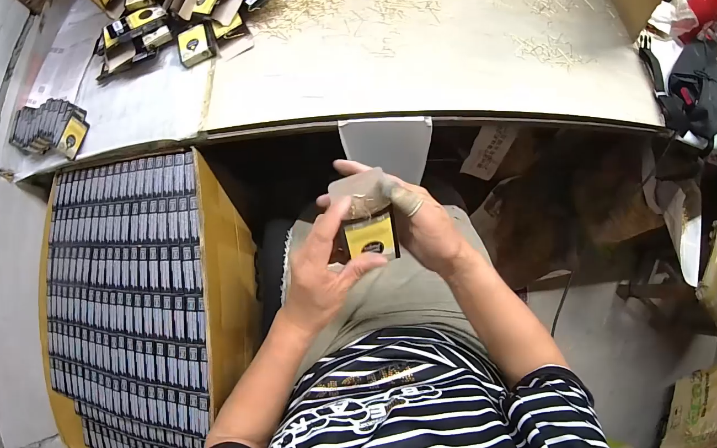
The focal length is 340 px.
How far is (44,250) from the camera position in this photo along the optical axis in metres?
0.435

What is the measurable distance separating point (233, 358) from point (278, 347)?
0.587 ft

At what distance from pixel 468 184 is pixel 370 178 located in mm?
623

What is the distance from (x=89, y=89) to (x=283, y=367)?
60.0cm

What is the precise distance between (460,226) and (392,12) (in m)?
0.365

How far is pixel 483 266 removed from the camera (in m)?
0.337

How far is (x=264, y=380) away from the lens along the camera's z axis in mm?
336

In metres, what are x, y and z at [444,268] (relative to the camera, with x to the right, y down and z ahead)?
(0.088, 0.045, 0.340)

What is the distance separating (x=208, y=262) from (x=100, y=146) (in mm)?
284

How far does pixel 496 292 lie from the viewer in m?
0.340

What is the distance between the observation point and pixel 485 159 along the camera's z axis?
817 mm

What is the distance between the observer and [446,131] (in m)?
0.933

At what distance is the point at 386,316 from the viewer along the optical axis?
0.501 m

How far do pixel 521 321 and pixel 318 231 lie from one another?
243 mm

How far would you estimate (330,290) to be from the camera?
1.045 ft

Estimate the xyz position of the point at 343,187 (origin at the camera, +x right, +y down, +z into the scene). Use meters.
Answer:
(-0.014, -0.034, 0.310)

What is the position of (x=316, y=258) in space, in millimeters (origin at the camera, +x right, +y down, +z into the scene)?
(-37, 31, 297)

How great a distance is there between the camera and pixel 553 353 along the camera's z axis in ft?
1.075
